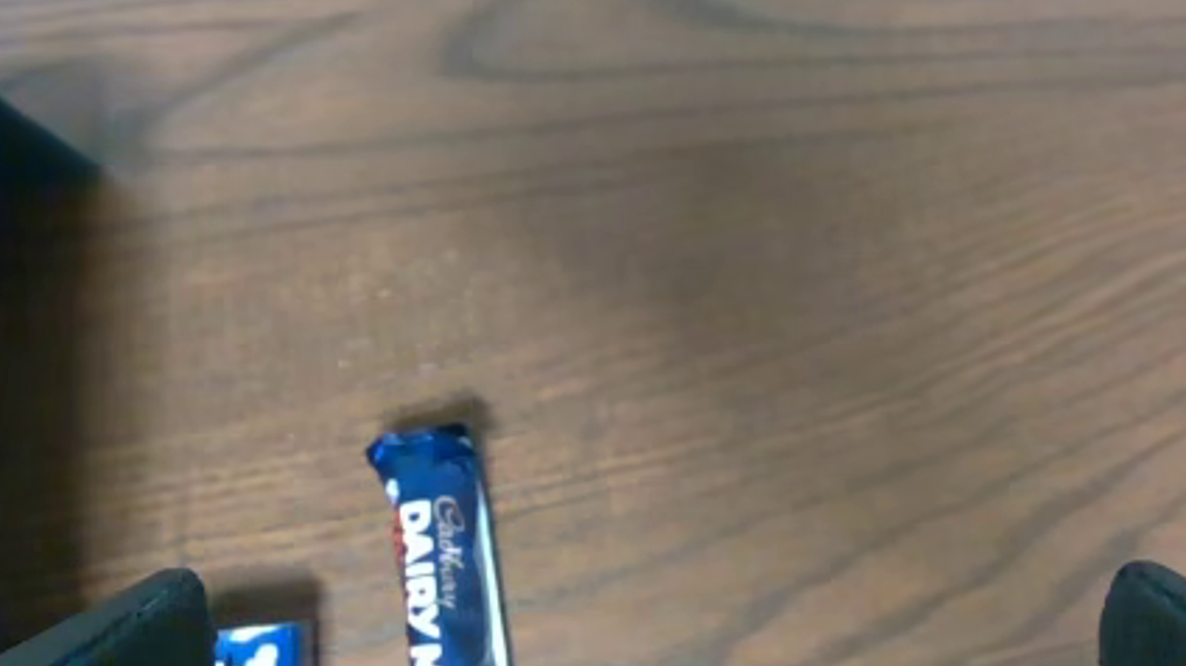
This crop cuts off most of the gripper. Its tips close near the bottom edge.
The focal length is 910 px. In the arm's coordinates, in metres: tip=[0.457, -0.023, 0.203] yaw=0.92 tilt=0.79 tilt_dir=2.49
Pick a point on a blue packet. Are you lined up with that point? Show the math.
Blue packet: at (423, 460)
Spot straight below the gripper: (644, 649)
Error right in the picture: about -0.070 m
Error up in the picture: about 0.056 m
Picture right, in the arm's axes = (cos(yaw), sin(yaw)) = (cos(0.92), sin(0.92)) = (0.606, 0.796)
Picture up, in the arm's axes = (-sin(yaw), cos(yaw)) = (-0.796, 0.606)
Move = error right * picture right + error up * picture up = -0.070 * (0.606, 0.796) + 0.056 * (-0.796, 0.606) = (-0.087, -0.022) m
Goal = tip + move = (0.457, -0.023) + (-0.087, -0.022) = (0.370, -0.045) m
Distance to move = sqrt((-0.087)^2 + (-0.022)^2) = 0.090 m
Lined up (within 0.02 m)? 0.090 >= 0.02, so no
